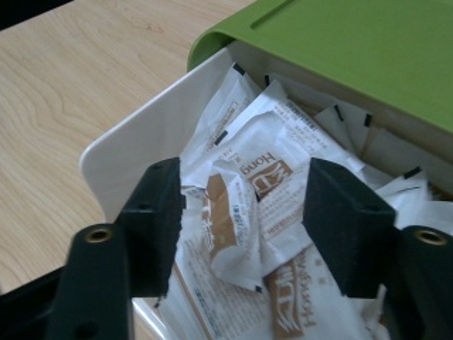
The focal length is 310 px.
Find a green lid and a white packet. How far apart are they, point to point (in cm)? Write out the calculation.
Green lid: pixel (421, 53), depth ≈ 13.4 cm
White packet: pixel (231, 231), depth ≈ 13.3 cm
Gap in the image plane ≈ 11.4 cm
Depth gap = 13.4 - 13.3 = 0.1 cm
Distance = √(gap in the image plane² + depth gap²) = √(11.4² + 0.1²) = 11.4 cm
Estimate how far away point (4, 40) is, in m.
0.378
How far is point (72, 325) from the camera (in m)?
0.045
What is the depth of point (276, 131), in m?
0.150
